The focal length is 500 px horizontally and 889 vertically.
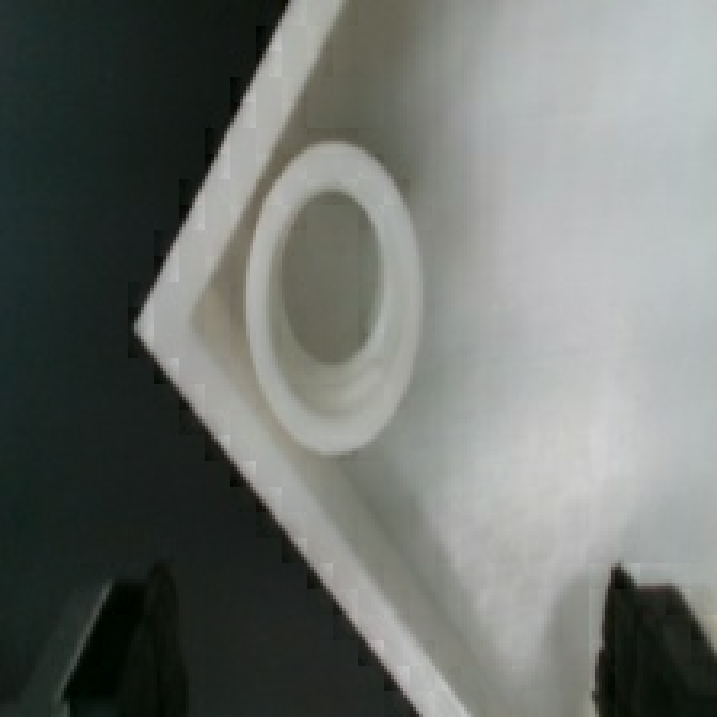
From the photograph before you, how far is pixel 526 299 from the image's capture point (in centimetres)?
12.6

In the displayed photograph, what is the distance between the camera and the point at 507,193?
0.399ft

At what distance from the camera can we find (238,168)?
88mm

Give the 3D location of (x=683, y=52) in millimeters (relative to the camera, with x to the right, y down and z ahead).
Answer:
(77, -40, 121)

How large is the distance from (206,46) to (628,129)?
0.328 feet

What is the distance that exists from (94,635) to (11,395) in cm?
6.9

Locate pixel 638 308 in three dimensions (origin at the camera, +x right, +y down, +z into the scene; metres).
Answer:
(0.070, -0.006, 0.129)

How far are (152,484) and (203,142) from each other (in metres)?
0.050

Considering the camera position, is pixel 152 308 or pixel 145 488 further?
pixel 145 488

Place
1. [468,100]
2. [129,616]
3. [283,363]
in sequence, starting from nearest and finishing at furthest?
[129,616]
[283,363]
[468,100]

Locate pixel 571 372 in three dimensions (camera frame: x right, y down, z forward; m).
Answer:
(0.053, 0.003, 0.130)

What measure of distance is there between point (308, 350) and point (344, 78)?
0.117 ft

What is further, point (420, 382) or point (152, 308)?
point (420, 382)

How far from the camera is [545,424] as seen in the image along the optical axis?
13.1 centimetres

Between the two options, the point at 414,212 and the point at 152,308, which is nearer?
the point at 152,308

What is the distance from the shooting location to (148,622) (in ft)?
0.245

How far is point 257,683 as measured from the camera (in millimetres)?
138

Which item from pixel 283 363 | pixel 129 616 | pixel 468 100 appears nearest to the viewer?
pixel 129 616

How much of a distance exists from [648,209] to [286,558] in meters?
0.104

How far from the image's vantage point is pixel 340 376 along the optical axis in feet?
0.355

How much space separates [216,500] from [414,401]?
5.2 centimetres

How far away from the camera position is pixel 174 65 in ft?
0.374

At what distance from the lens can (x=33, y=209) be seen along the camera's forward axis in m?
0.115
